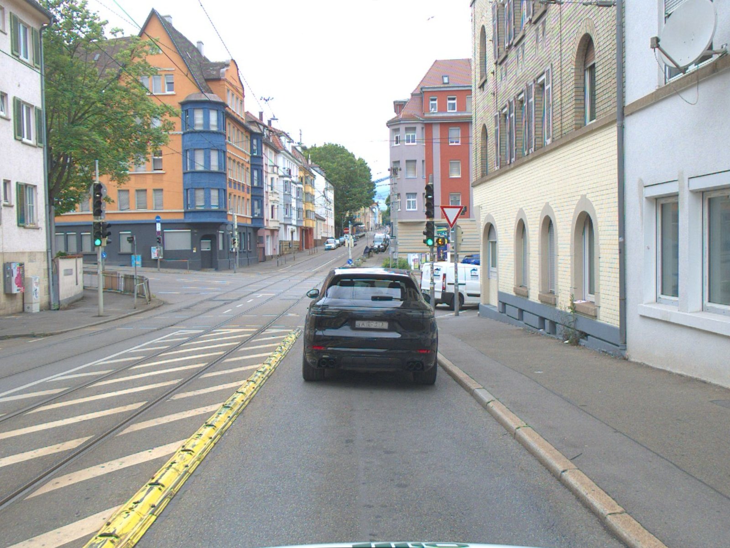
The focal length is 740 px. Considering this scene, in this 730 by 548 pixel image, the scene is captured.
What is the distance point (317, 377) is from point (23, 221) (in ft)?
67.3

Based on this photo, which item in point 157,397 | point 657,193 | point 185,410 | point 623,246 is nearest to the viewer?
point 185,410

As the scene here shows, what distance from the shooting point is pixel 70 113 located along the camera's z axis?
37648 millimetres

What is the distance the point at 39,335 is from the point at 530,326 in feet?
42.4

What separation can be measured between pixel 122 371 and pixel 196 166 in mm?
55788

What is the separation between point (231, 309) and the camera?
93.4 feet

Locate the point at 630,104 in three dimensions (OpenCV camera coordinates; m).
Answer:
(4.29, -2.60, 11.84)

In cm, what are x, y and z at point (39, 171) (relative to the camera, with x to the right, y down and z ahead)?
(-1253, -378, 2849)

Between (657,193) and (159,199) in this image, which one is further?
(159,199)

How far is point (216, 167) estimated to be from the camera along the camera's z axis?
66103 millimetres

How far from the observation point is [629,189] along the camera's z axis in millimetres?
11958

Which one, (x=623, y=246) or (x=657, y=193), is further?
(x=623, y=246)

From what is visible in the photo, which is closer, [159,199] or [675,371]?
[675,371]

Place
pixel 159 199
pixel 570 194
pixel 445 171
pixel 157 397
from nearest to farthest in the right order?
pixel 157 397 → pixel 570 194 → pixel 159 199 → pixel 445 171

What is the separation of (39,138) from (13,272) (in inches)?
226

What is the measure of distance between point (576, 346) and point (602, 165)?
3.50 meters

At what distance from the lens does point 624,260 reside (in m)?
12.0

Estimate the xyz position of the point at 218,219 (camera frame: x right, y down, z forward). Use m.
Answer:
(-13.13, -4.67, 66.09)

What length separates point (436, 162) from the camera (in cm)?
7832

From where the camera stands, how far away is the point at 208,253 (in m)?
67.8

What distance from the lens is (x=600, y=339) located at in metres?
13.5

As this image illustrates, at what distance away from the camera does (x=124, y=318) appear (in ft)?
83.3

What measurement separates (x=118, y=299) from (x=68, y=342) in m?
18.0
